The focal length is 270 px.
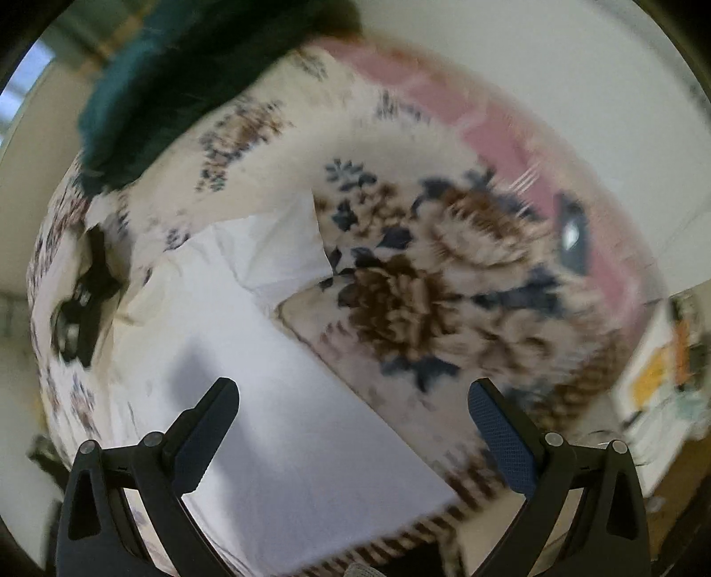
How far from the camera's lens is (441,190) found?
11.92 inches

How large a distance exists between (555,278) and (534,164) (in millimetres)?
171

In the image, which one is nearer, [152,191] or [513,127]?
[513,127]

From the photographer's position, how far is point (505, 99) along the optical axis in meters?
0.31

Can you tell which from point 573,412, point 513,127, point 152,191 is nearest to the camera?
point 573,412

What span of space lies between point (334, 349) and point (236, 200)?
0.817ft

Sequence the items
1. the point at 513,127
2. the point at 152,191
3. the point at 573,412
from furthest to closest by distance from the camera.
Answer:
the point at 152,191 > the point at 513,127 > the point at 573,412

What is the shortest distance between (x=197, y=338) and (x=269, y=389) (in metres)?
0.13

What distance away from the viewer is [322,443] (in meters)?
0.28

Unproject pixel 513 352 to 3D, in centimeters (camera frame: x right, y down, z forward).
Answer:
(18.0, 5.7, 26.4)

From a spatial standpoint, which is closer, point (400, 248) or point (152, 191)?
point (400, 248)

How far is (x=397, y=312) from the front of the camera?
0.958ft

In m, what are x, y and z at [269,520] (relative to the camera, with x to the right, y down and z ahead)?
(-0.113, 0.301, 0.270)

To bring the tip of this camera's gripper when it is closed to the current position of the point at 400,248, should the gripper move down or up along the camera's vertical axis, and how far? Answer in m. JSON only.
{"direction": "up", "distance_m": 0.096}

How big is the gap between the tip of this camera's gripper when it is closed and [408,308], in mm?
174

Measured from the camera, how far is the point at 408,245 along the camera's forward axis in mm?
301

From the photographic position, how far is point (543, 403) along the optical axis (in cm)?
24.7

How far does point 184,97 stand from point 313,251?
1.419 feet

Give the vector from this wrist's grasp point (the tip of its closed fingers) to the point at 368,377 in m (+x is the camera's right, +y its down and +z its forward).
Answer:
(0.016, 0.045, 0.157)

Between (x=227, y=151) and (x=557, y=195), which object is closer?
(x=557, y=195)

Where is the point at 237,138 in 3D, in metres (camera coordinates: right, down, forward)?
(-0.185, -0.264, 0.355)

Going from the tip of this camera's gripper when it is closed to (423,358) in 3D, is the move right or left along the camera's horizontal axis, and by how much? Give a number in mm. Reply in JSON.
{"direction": "right", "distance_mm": 75}

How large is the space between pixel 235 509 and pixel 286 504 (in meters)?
0.10

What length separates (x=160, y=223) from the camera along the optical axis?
0.36m

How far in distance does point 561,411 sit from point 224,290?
0.46 metres

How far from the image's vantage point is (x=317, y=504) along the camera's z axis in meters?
0.27

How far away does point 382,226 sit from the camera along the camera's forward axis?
30.9cm
